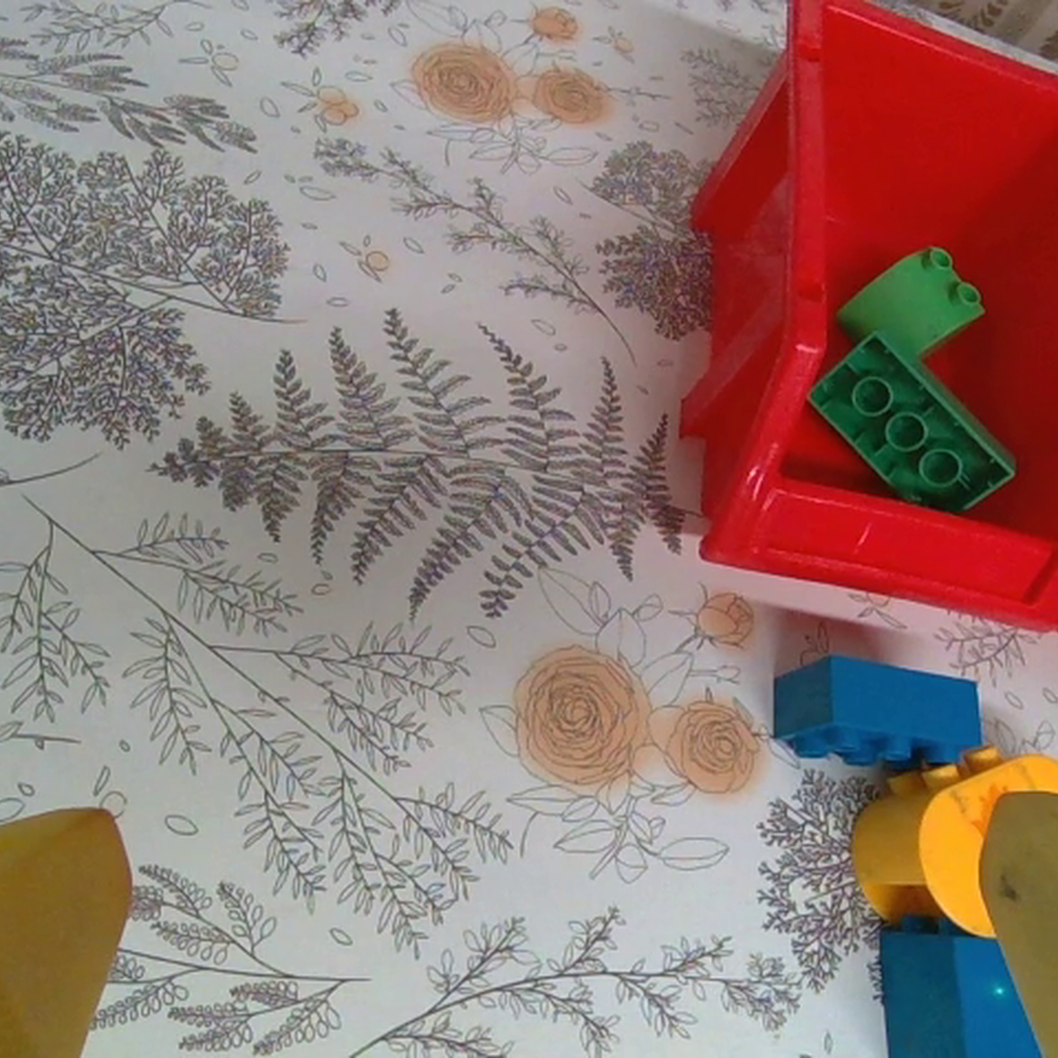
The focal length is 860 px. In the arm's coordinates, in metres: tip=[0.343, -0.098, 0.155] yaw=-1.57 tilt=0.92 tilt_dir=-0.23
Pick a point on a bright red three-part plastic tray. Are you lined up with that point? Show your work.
Bright red three-part plastic tray: at (893, 137)
Where the gripper would land, going straight down: (393, 889)
Gap right in the image ≈ 0.153 m
Gap up in the image ≈ 0.243 m
Image right, in the arm's axes = (cos(yaw), sin(yaw)) = (cos(-1.57), sin(-1.57)) = (0.001, -1.000)
Image up, in the arm's axes = (-sin(yaw), cos(yaw)) = (1.000, 0.001)
Move = gap right × image right + gap up × image up = 0.153 × (0.001, -1.000) + 0.243 × (1.000, 0.001) = (0.243, -0.153) m
New position = tip + move = (0.343, -0.098) + (0.243, -0.153) = (0.586, -0.251) m
Distance to move = √(0.243² + (-0.153)²) = 0.287 m
Lined up (within 0.02 m)? 0.287 ≥ 0.02, so no
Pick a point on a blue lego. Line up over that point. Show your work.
Blue lego: at (860, 710)
Where the gripper would land, going straight down: (393, 889)
Gap right in the image ≈ 0.119 m
Gap up in the image ≈ 0.044 m
Image right, in the arm's axes = (cos(yaw), sin(yaw)) = (cos(-1.57), sin(-1.57)) = (0.001, -1.000)
Image up, in the arm's axes = (-sin(yaw), cos(yaw)) = (1.000, 0.001)
Move = gap right × image right + gap up × image up = 0.119 × (0.001, -1.000) + 0.044 × (1.000, 0.001) = (0.044, -0.119) m
New position = tip + move = (0.343, -0.098) + (0.044, -0.119) = (0.387, -0.217) m
Distance to move = √(0.044² + (-0.119)²) = 0.127 m
Lined up already (within 0.02 m)? 0.127 ≥ 0.02, so no
